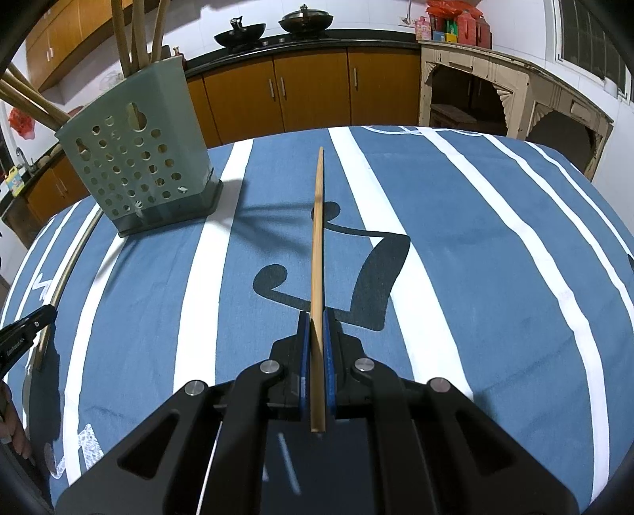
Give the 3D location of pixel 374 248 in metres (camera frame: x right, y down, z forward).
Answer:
(0.040, -0.006, 0.164)

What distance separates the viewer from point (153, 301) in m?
0.15

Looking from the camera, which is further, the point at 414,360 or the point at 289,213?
the point at 289,213

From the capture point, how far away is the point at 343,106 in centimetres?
117.2

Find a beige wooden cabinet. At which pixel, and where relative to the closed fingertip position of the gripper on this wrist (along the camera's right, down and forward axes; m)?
(495, 91), offset (1.021, -0.984, 0.736)

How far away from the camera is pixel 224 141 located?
125.4cm

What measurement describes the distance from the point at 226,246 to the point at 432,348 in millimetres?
158

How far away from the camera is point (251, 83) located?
1.01 meters

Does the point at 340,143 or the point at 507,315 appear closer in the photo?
the point at 507,315

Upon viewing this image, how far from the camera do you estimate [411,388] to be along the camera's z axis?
0.221 feet

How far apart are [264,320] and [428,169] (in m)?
0.22

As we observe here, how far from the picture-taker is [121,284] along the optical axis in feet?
0.54

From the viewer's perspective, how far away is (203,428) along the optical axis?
0.164 ft

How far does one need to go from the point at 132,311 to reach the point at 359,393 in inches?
6.83

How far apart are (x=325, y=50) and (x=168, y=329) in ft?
4.41

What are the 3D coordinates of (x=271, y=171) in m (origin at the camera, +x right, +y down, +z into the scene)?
(-0.048, -0.091, 0.247)

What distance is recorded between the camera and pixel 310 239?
175mm

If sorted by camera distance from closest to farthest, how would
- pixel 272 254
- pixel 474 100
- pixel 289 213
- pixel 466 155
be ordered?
pixel 272 254 < pixel 289 213 < pixel 466 155 < pixel 474 100
